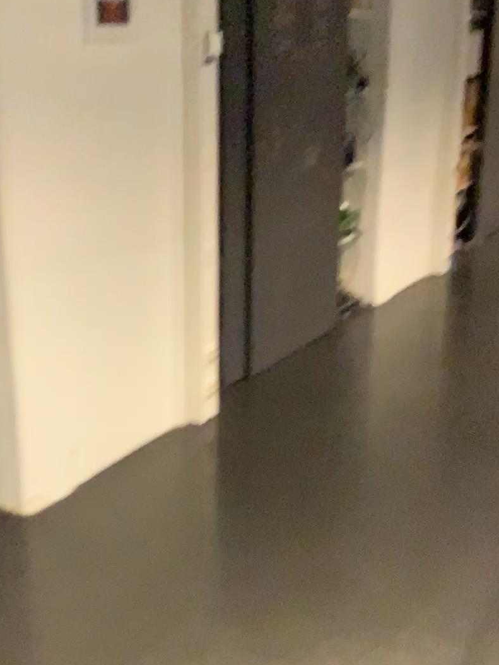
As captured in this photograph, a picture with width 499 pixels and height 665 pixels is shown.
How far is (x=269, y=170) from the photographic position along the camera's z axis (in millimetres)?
4787

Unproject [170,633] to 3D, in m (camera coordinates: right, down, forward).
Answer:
(-0.21, 0.81, 2.68)

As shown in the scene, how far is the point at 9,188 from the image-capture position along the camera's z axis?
9.96 feet

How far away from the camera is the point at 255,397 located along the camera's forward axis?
4.54 meters

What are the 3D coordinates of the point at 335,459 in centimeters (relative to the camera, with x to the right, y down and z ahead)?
(33, 49, 388)

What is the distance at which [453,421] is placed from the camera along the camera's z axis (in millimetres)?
4309

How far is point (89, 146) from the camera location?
3.43 metres

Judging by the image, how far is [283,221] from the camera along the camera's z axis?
16.1 feet

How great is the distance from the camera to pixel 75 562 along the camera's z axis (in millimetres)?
3044

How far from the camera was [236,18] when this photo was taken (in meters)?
4.26

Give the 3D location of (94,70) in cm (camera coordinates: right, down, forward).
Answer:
(-52, -87, 340)

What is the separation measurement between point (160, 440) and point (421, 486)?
1076 mm

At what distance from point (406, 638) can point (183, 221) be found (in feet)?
6.38

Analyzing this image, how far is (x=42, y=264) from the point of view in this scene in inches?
127
